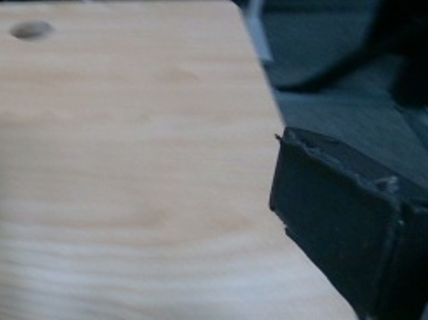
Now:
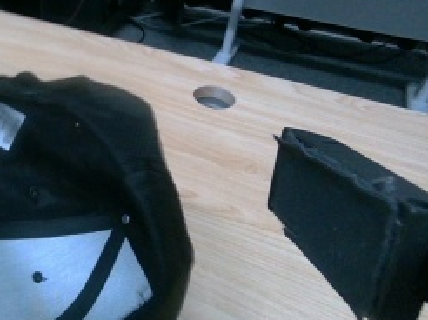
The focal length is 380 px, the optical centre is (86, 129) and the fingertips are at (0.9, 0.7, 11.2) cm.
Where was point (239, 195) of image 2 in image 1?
[53, 103]
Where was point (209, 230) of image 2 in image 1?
[29, 139]
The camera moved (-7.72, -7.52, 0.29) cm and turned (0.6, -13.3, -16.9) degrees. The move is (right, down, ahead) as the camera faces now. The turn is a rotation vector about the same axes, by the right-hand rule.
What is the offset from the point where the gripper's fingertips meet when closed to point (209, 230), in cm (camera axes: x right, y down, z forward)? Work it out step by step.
Same point in image 1: (29, 139)
Lens distortion: small
Without the rotation = (29, 139) rotated by (-0.6, 13.3, 16.9) degrees = (115, 139)
Shift in x = 115 − 209 = -94 px
Pixels from centre = 115 − 86 = 29 px
Depth = (focal length × move right − pixels from centre × move ahead) ÷ shift = (380 × (-7.72) − 29 × 0.29) ÷ (-94) = (-2933.6 − 8.41) ÷ (-94) = -2942.01 ÷ (-94) = 31.3 cm
Right of the camera = (x − centre x) × depth ÷ focal length = (209 − 86) × 31.3 ÷ 380 = 10.1 cm
Down from the camera = (y − centre y) × depth ÷ focal length = (230 − 129) × 31.3 ÷ 380 = 8.3 cm
Offset = (right, down, depth) − fingertips = (10.1, 8.3, 31.3) − (0.9, 0.7, 11.2) = (9.2, 7.6, 20.1) cm
Would closing now pinch that exact spot? no
